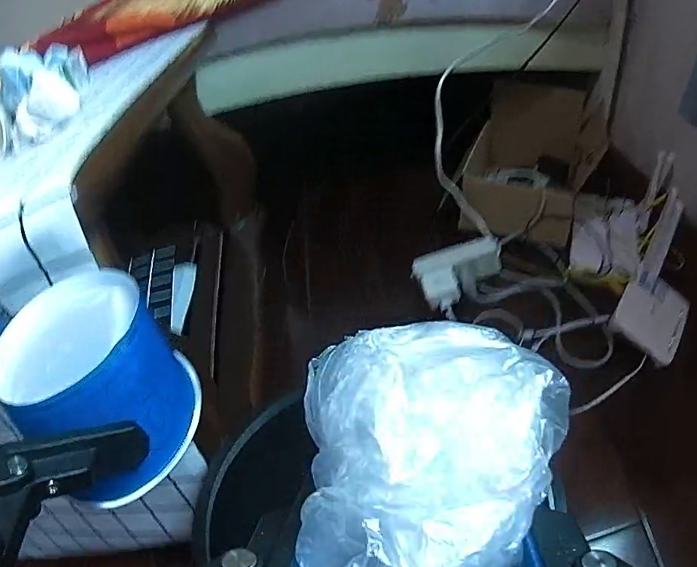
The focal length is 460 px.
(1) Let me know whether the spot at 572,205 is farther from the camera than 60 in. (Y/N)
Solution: N.
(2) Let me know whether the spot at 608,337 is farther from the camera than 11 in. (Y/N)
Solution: Y.
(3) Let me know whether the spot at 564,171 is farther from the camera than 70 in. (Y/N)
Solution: N.
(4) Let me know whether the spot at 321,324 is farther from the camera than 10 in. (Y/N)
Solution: Y.
